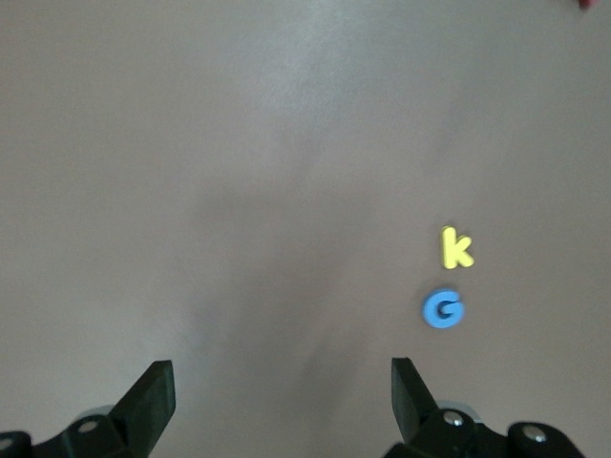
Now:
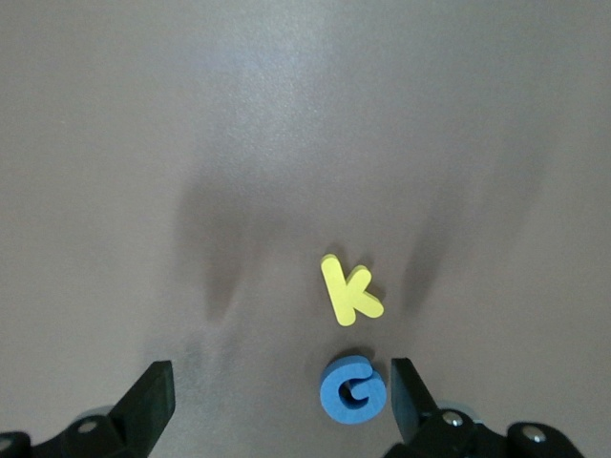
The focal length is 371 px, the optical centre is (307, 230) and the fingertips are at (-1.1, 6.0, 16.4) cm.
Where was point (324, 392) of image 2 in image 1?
[426, 307]
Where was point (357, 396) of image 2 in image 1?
[446, 311]
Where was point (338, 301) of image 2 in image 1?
[448, 253]
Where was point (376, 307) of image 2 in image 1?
[468, 261]
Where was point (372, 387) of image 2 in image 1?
[456, 307]
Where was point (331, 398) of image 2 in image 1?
[430, 311]
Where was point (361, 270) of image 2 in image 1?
[465, 237]
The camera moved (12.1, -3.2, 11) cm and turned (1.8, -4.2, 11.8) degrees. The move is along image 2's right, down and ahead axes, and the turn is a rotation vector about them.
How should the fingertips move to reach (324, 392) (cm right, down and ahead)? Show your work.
In image 1: (426, 307)
Lens distortion: small
Corrected for the turn = (426, 307) rotated by (-1.8, 4.2, -11.8) degrees = (473, 292)
Parallax in x = 473 − 324 = 149 px
Pixels from centre = 473 − 307 = 166 px
Depth = (focal length × move right − pixels from centre × move ahead) / parallax = (371 × 12.1 − 166 × 11) / 149 = (4489.1 − 1826) / 149 = 2663.1 / 149 = 17.9 cm
Right of the camera = (x − centre x) × depth / focal length = (324 − 307) × 17.9 / 371 = 0.8 cm
Down from the camera = (y − centre y) × depth / focal length = (392 − 230) × 17.9 / 371 = 7.8 cm
Offset = (right, down, depth) − fingertips = (0.8, 7.8, 17.9) − (-1.1, 6.0, 16.4) = (1.9, 1.8, 1.5) cm
If I closed now, would that point be between the fingertips? no
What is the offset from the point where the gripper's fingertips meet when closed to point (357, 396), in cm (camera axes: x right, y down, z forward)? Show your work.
In image 1: (446, 311)
Lens distortion: small
Corrected for the turn = (446, 311) rotated by (-1.8, 4.2, -11.8) degrees = (494, 292)
Parallax in x = 494 − 357 = 137 px
Pixels from centre = 494 − 307 = 187 px
Depth = (focal length × move right − pixels from centre × move ahead) / parallax = (371 × 12.1 − 187 × 11) / 137 = (4489.1 − 2057) / 137 = 2432.1 / 137 = 17.8 cm
Right of the camera = (x − centre x) × depth / focal length = (357 − 307) × 17.8 / 371 = 2.4 cm
Down from the camera = (y − centre y) × depth / focal length = (396 − 230) × 17.8 / 371 = 8.0 cm
Offset = (right, down, depth) − fingertips = (2.4, 8.0, 17.8) − (-1.1, 6.0, 16.4) = (3.5, 2.0, 1.4) cm
If I closed now, would that point be between the fingertips? no
